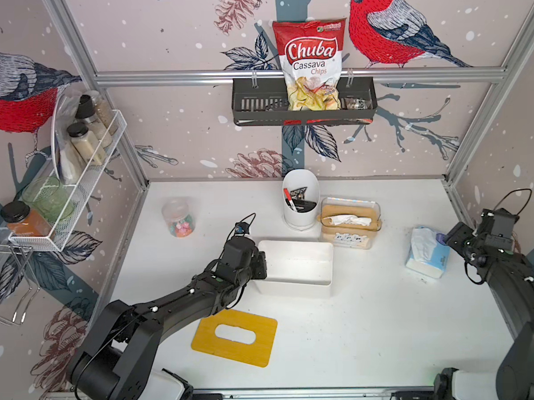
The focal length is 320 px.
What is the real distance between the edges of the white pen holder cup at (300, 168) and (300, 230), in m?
0.204
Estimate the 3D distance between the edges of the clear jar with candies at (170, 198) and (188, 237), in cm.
14.0
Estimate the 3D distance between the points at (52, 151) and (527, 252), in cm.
119.5
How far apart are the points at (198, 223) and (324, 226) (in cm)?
42.9
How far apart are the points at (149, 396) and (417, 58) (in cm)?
105.8
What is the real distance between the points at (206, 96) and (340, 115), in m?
0.432
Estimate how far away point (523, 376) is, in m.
0.426
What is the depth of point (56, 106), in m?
0.658
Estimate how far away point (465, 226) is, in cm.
79.3
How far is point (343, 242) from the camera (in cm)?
102.1
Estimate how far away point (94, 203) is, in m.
0.995
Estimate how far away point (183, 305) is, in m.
0.546
